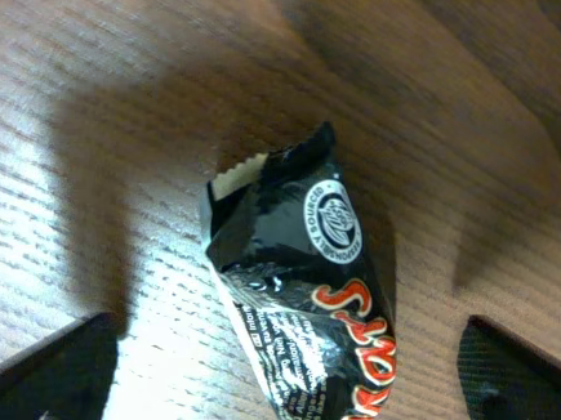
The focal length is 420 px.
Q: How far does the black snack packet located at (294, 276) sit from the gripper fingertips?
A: 30 mm
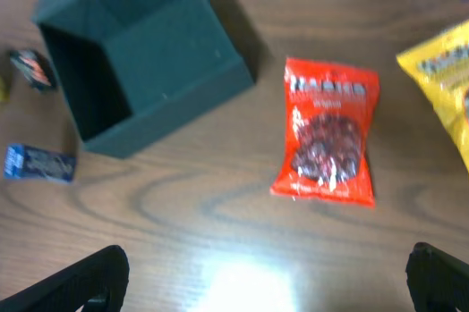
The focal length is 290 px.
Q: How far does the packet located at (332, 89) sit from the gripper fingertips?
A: 277 mm
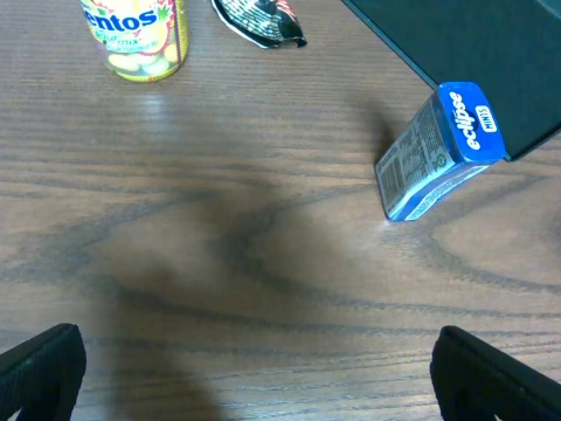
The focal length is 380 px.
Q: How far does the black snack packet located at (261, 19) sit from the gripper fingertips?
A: 226 mm
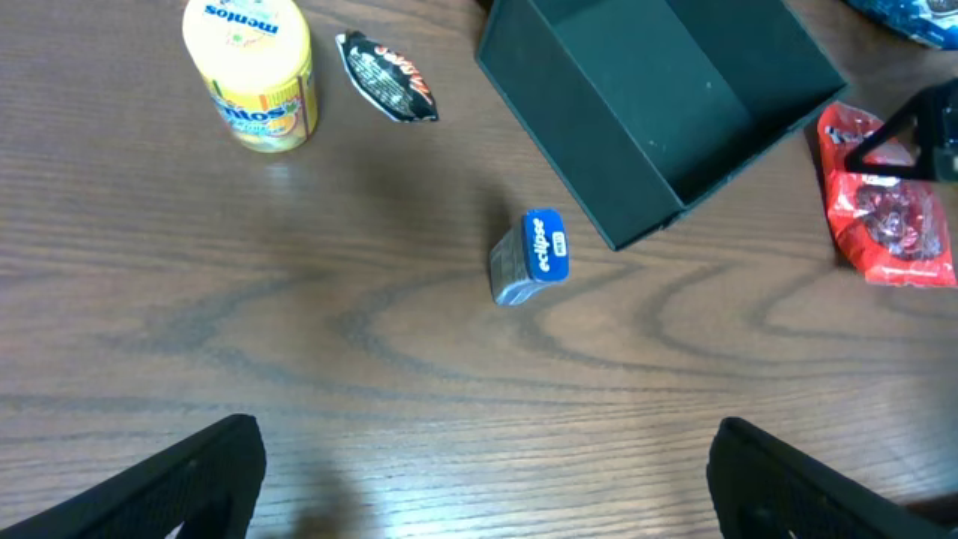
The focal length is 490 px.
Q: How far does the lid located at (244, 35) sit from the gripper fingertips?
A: 223 mm
